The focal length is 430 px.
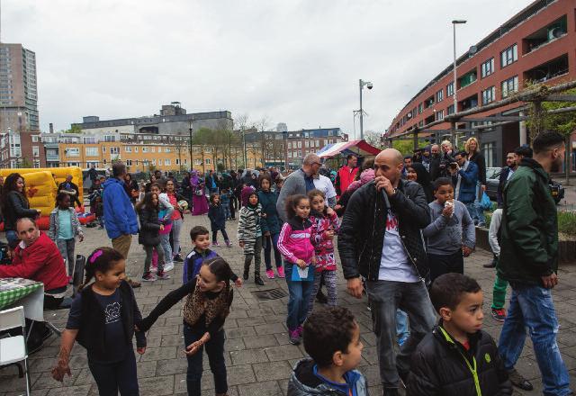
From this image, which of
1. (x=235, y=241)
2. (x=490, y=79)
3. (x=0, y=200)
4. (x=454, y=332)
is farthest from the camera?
(x=490, y=79)

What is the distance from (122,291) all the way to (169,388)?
3.77 feet

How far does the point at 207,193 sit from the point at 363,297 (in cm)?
1547

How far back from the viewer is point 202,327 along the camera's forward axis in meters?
3.28

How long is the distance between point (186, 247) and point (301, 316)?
7.19 metres

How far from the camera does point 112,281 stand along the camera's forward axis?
9.83 feet

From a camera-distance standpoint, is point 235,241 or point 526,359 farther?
point 235,241

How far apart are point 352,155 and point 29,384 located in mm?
8268

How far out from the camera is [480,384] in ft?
7.32

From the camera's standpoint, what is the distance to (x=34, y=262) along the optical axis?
193 inches

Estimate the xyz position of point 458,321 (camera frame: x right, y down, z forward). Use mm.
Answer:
(924, 670, 2328)

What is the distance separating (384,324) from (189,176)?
18816mm

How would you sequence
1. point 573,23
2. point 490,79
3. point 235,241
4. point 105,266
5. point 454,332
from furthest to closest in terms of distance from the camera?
point 490,79
point 573,23
point 235,241
point 105,266
point 454,332

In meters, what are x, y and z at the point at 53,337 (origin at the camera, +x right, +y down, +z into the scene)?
(-2.78, 1.66, 5.10)

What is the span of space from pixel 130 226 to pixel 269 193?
2.49 m

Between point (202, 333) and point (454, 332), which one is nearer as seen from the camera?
point (454, 332)

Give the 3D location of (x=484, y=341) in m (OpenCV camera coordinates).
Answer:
(1.06, 0.77, 2.32)

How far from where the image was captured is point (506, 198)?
10.8ft

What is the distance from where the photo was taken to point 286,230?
4.77 metres

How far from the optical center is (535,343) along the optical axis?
3150 mm

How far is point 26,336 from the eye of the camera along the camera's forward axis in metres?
4.28

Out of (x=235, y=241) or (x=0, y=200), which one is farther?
(x=235, y=241)

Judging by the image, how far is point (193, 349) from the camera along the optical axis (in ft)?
9.97
